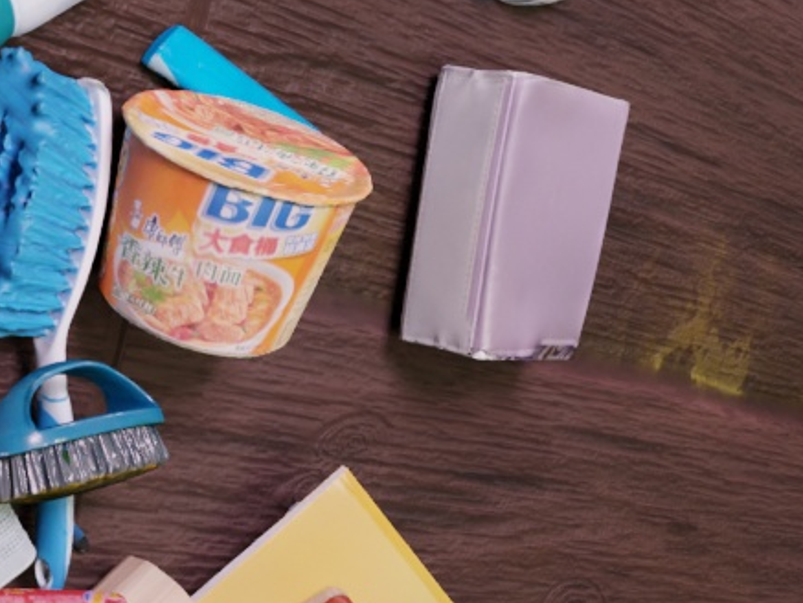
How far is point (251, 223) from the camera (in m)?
0.930
